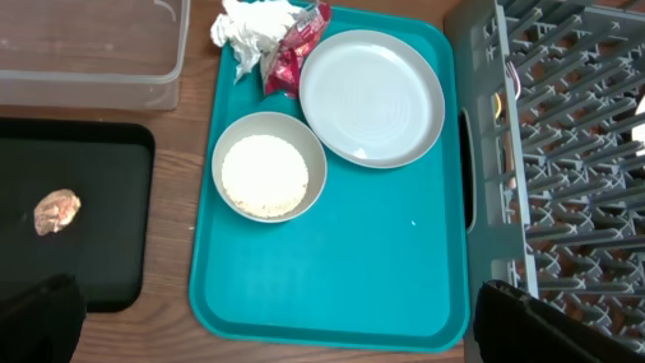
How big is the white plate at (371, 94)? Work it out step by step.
Actual size ≈ 18.6 cm
Opposite edges: (300, 99), (442, 99)
Size in pixels = 442 − 300 = 142 px
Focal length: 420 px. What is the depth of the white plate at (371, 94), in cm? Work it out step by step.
Distance = focal length × actual size / size in pixels = 420 × 18.6 / 142 = 55.0 cm
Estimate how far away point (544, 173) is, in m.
0.513
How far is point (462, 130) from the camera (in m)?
0.515
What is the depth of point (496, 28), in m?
0.478
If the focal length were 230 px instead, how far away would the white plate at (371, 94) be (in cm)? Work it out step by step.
Distance = focal length × actual size / size in pixels = 230 × 18.6 / 142 = 30.1 cm
